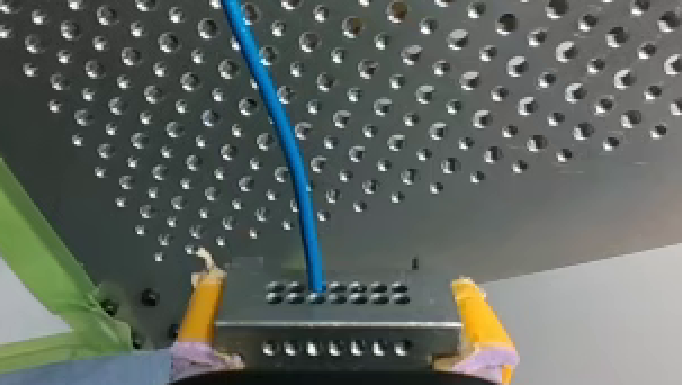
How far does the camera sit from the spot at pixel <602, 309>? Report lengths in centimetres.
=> 36.9 cm.
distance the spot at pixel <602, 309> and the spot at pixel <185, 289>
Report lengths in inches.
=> 9.1 in.
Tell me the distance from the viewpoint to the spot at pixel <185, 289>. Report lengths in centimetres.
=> 38.8 cm.
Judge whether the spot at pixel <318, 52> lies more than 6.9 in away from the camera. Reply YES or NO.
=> YES.
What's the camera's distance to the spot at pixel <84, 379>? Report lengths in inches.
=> 21.7 in.
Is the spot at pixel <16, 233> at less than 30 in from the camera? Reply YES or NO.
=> YES.
